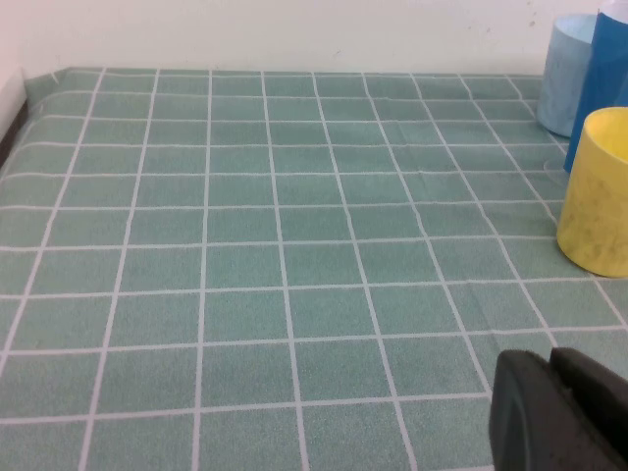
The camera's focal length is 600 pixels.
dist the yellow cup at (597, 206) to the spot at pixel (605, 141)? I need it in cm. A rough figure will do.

6

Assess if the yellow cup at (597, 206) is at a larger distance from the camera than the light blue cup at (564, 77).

no

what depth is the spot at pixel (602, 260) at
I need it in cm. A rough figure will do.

39

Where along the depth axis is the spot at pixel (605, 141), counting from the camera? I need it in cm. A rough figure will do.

40

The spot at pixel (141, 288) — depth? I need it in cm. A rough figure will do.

36

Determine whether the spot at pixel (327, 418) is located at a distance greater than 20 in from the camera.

no

